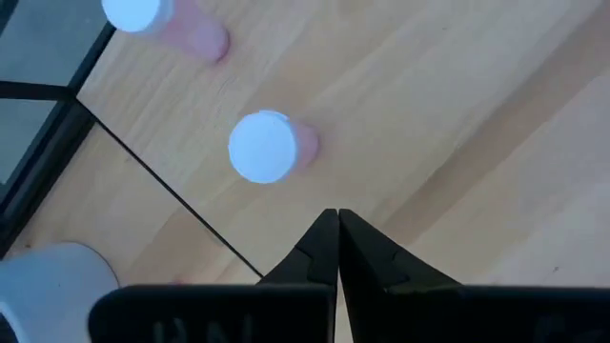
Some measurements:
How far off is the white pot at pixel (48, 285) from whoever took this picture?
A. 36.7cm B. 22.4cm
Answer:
B
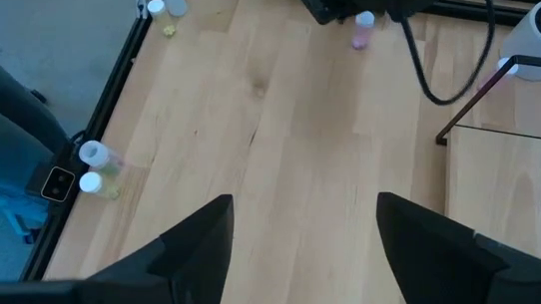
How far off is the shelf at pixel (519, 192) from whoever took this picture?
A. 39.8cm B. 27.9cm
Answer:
A
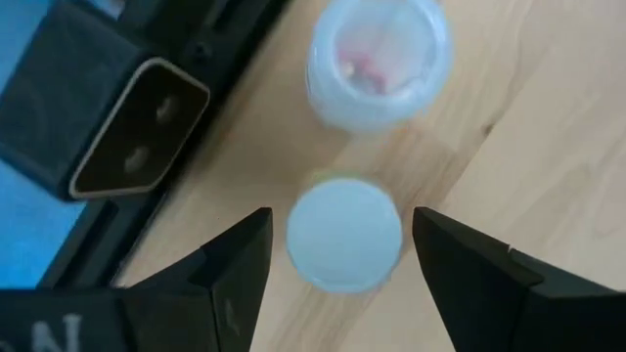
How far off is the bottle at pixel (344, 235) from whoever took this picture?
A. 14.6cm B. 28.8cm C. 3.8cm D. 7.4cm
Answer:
D
